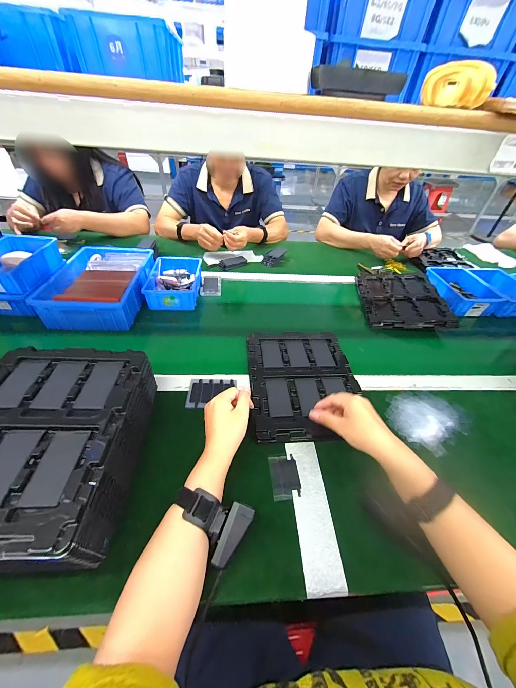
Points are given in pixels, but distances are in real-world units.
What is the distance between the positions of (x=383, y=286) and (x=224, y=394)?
67.9cm

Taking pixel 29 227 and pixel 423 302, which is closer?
pixel 423 302

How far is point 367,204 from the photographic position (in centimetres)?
110.1

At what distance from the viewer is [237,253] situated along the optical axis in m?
0.998

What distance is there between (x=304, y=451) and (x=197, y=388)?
0.762 ft

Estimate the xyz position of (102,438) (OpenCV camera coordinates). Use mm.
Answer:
(-200, 121, 335)

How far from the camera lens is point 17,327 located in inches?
26.87

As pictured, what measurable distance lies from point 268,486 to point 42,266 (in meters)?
0.750

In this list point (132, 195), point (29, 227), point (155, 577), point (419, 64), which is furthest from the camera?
point (132, 195)

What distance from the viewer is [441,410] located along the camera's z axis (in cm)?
51.2

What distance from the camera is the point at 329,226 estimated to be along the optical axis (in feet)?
3.570

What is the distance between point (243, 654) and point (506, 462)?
1.744ft

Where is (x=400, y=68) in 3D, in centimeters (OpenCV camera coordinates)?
(20.1, -39.0, 36.9)

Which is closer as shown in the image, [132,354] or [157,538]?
[157,538]

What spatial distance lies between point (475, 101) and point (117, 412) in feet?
1.898

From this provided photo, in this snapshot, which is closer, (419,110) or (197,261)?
(419,110)

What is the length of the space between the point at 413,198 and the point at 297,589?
52.43 inches

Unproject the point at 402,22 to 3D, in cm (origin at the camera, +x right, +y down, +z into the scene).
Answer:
(19.0, -42.3, 34.2)

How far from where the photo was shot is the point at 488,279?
2.901 ft

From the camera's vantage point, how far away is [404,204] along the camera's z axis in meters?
1.092

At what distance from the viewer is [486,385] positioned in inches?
22.85

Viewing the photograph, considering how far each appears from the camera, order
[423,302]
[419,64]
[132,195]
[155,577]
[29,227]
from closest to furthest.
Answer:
[155,577] < [419,64] < [423,302] < [29,227] < [132,195]

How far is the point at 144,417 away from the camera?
1.430 feet
